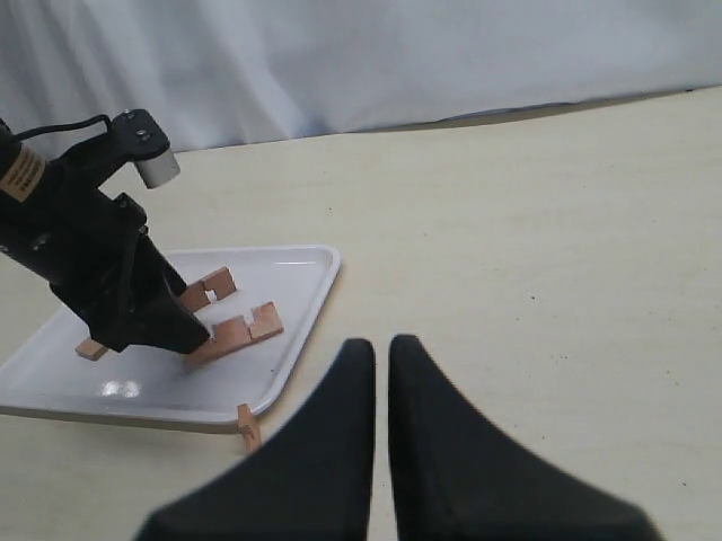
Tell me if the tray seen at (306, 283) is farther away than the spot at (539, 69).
no
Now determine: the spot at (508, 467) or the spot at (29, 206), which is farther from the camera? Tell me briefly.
The spot at (29, 206), it's more distant.
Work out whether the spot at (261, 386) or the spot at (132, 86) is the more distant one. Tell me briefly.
It would be the spot at (132, 86).
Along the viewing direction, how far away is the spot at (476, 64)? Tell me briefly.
Close to 627 mm.
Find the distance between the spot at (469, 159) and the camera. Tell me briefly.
It's about 593 mm away.
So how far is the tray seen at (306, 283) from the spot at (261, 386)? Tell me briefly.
Looks like 115 mm.
